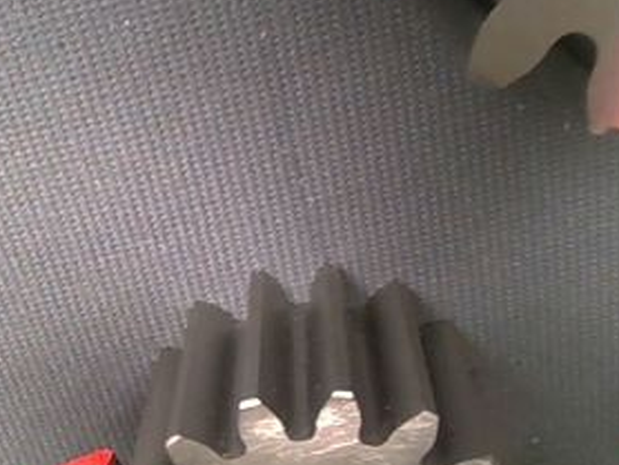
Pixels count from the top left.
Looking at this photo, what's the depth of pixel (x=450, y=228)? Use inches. 4.0 inches
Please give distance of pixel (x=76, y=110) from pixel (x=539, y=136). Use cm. 5.2 centimetres
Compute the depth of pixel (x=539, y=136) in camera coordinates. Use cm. 9.7 centimetres
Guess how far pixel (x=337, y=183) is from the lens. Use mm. 99 millimetres
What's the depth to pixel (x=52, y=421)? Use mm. 113 millimetres
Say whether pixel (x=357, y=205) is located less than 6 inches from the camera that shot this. yes
